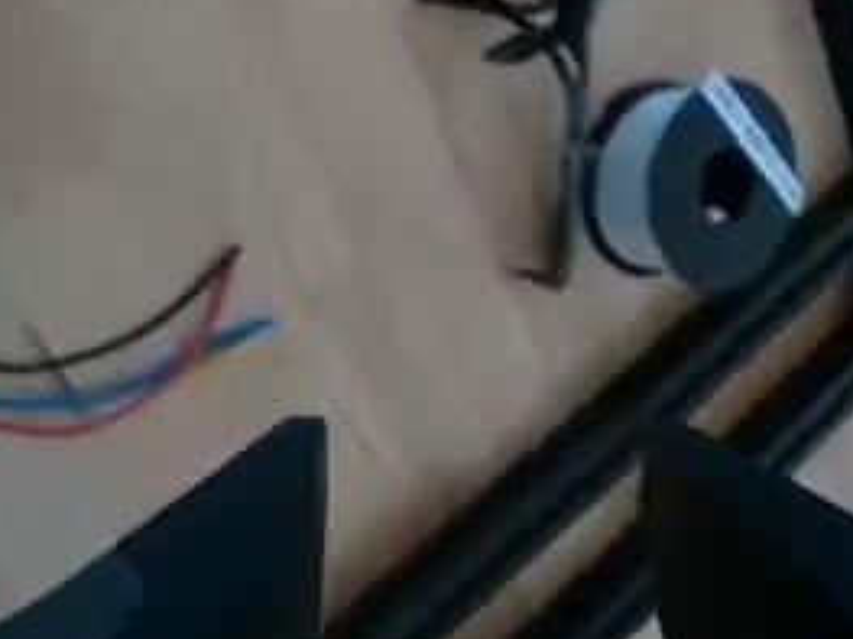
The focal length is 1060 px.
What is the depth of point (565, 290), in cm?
35.5
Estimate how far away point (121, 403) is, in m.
0.281
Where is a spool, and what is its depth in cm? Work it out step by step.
Location: (689, 167)
Opposite edges: (692, 85), (692, 287)
Span in pixels = 287 - 85 = 202 px
Actual span ≈ 6.4 cm
Distance from the camera = focal length * actual span / span in pixels = 1060 * 6.4 / 202 = 33.6 cm
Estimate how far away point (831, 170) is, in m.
0.416
